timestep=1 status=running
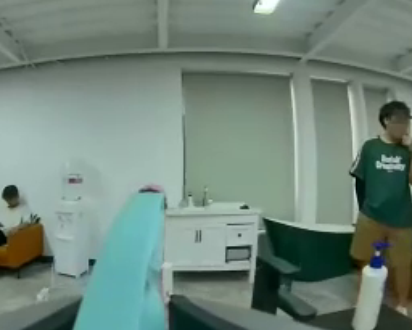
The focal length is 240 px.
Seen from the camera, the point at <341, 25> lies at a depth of 2.4 metres.
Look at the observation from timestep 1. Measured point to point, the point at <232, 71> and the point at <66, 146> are 2.3 metres apart.
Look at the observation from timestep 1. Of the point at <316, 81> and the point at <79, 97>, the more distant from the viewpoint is the point at <316, 81>.
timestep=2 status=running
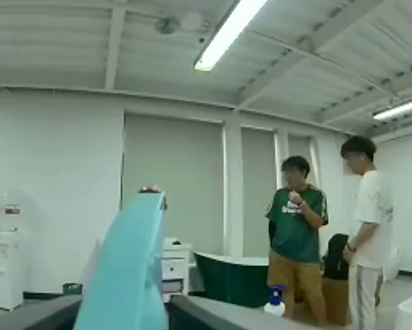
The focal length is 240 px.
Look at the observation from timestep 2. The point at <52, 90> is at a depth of 2.7 metres.
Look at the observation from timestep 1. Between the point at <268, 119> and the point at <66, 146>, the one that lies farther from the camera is the point at <268, 119>.
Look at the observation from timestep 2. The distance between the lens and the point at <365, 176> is 1.8 metres.
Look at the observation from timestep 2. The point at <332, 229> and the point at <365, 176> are 2.8 metres apart.
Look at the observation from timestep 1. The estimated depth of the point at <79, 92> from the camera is 2.7 metres.
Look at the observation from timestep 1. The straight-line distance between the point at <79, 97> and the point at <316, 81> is 3.2 metres.
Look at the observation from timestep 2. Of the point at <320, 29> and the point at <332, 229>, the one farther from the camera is the point at <332, 229>.
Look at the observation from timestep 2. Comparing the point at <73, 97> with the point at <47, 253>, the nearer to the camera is the point at <47, 253>.
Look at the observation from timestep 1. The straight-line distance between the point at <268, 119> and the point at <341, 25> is 1.4 metres.
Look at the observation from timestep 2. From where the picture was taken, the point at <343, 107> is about 3.7 metres away.
